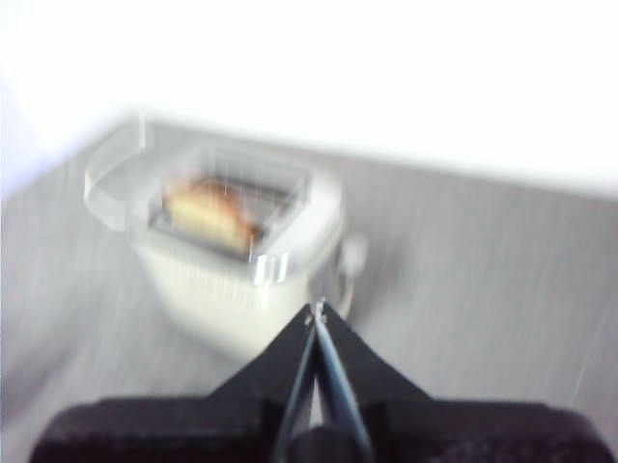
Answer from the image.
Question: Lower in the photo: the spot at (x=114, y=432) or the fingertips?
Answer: The spot at (x=114, y=432).

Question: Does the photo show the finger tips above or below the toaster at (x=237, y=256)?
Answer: Below.

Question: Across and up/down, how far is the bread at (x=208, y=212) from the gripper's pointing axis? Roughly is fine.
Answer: 11cm to the left / 8cm down.

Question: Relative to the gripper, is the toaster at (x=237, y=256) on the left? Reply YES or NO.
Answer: YES.

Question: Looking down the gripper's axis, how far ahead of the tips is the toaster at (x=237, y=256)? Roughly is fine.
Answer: 29cm.

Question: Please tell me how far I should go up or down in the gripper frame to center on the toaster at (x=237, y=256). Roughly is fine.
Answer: 11cm down.

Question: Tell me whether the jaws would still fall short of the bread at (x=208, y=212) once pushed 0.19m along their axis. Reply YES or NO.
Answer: YES.

